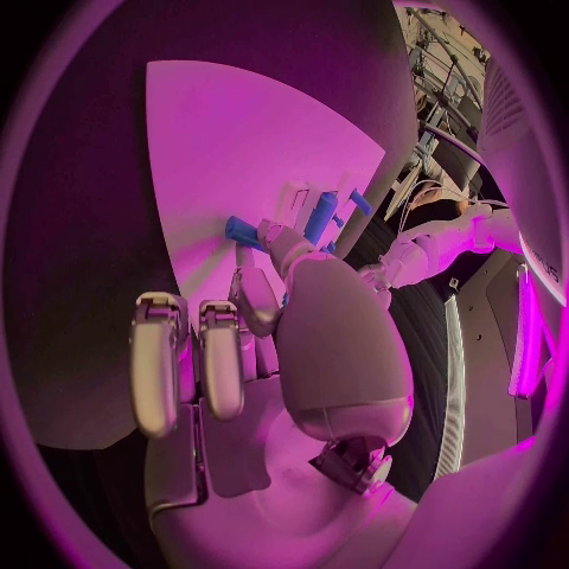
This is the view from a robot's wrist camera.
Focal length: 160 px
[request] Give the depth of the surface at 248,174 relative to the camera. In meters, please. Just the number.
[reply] 0.106
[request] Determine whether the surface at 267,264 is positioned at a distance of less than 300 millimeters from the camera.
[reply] yes
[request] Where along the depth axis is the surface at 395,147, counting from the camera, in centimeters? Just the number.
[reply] 28.6
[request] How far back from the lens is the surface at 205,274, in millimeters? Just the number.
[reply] 140
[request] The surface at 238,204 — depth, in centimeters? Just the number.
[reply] 11.8
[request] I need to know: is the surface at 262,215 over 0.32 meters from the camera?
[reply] no
